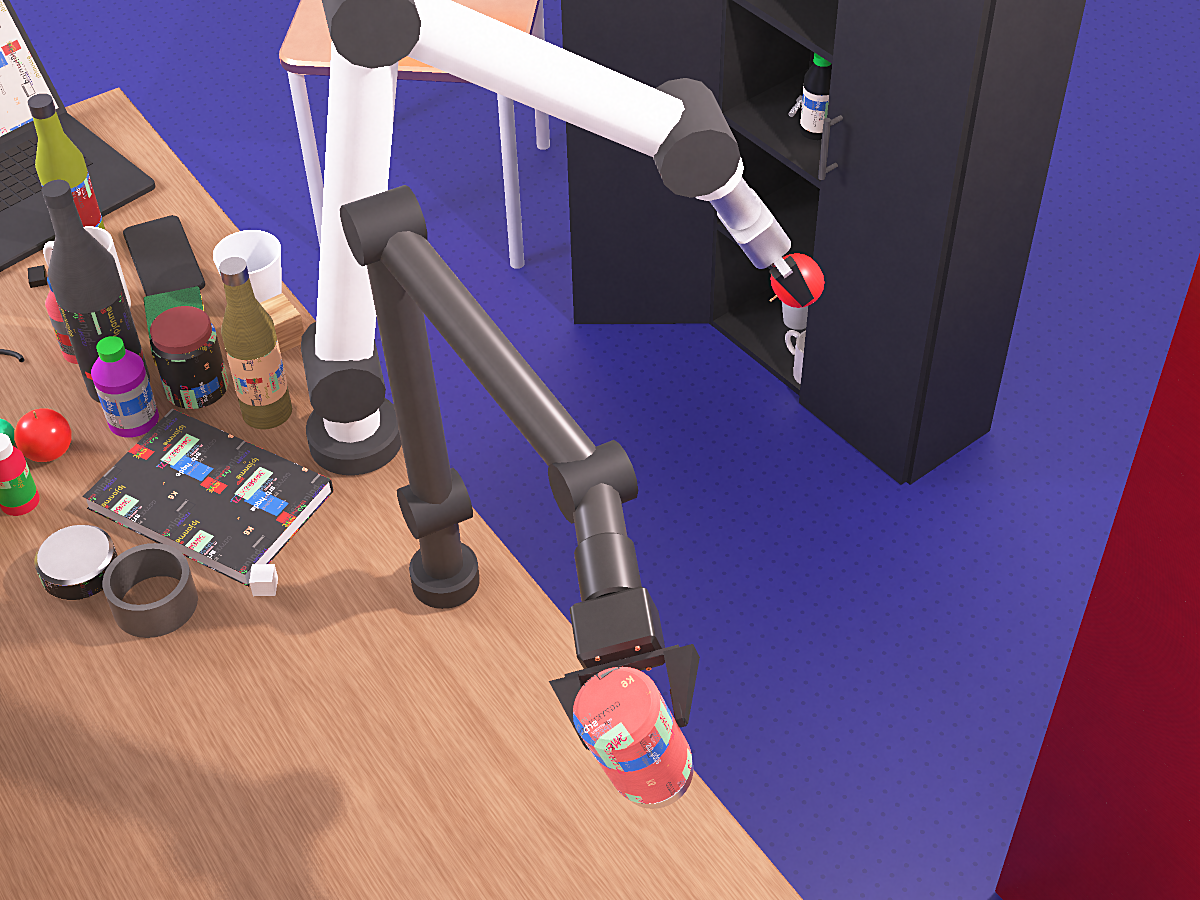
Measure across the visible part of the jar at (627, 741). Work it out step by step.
True size ≈ 6.7 cm
Edges: (597, 760), (672, 716)
Size in pixels = sqrt((672 - 597)^2 + (760 - 716)^2) = 87 px
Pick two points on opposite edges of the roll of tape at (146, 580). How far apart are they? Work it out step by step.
True size ≈ 10.4 cm
Edges: (135, 546), (165, 634)
Size in pixels = sqrt((165 - 135)^2 + (634 - 546)^2) = 93 px
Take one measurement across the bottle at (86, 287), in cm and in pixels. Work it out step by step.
True size ≈ 7.3 cm
Edges: (56, 298), (119, 277)
Size in pixels = sqrt((119 - 56)^2 + (298 - 277)^2) = 66 px
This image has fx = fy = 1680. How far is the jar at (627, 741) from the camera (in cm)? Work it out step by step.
Depth = focal length * true size / size in pixels = 1680 * 6.7 / 87 = 129.4 cm
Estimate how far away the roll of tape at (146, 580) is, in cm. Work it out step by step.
Depth = focal length * true size / size in pixels = 1680 * 10.4 / 93 = 187.9 cm
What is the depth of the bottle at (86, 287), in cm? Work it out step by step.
Depth = focal length * true size / size in pixels = 1680 * 7.3 / 66 = 185.8 cm
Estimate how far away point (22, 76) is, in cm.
237.1
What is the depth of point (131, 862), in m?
1.61
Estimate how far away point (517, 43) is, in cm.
160.3
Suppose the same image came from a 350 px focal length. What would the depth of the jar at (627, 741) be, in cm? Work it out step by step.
Depth = focal length * true size / size in pixels = 350 * 6.7 / 87 = 27.0 cm
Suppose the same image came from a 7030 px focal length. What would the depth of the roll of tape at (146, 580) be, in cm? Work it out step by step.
Depth = focal length * true size / size in pixels = 7030 * 10.4 / 93 = 786.2 cm
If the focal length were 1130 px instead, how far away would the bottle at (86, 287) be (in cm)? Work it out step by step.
Depth = focal length * true size / size in pixels = 1130 * 7.3 / 66 = 125.0 cm
